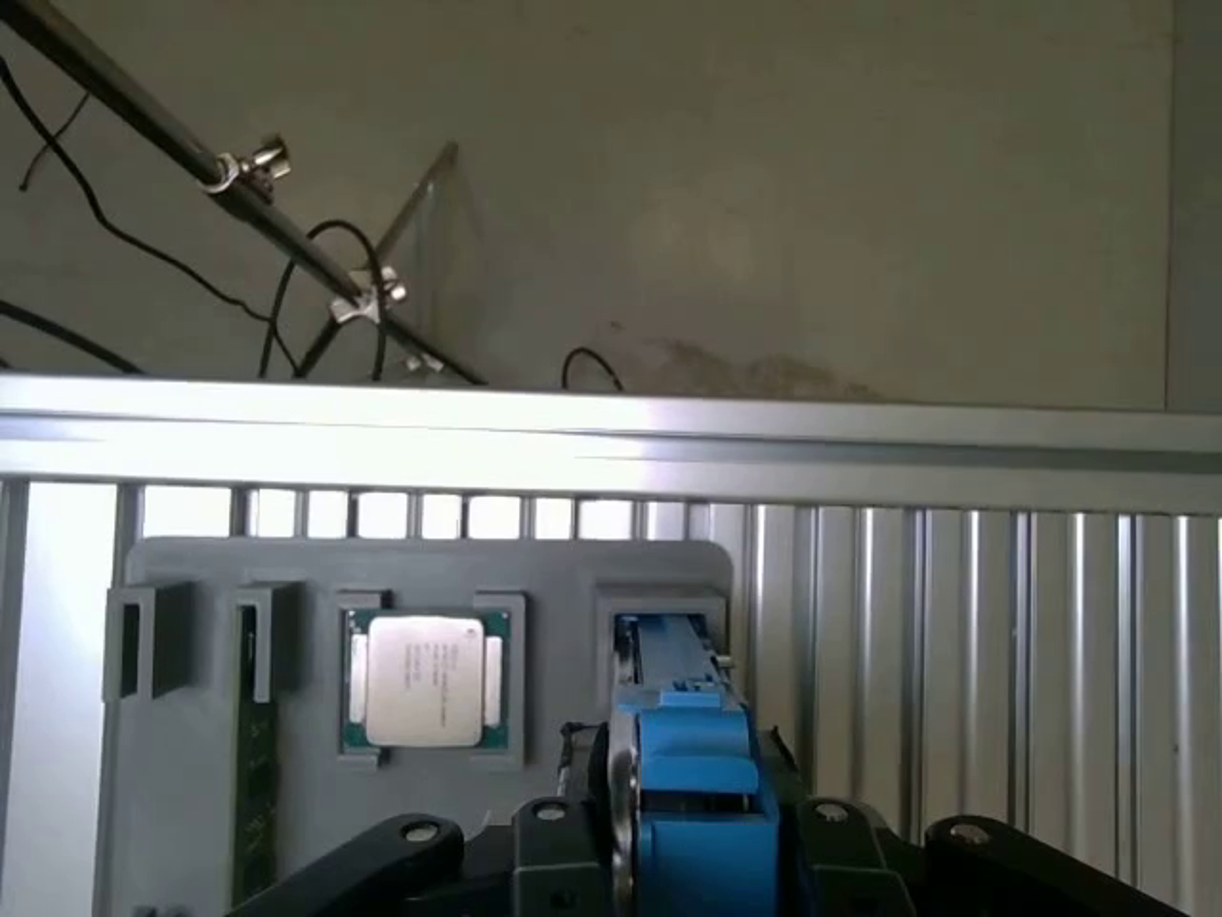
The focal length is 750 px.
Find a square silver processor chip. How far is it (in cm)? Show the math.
Position in the image: (426, 660)
Edges: (424, 616), (424, 746)
Size in pixels = 746 - 616 = 130 px
Actual size ~ 4.2 cm
Distance = focal length * actual size / size in pixels = 750 * 4.2 / 130 = 24.2 cm
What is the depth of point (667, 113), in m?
1.16
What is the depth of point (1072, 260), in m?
1.18
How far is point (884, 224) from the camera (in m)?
1.17
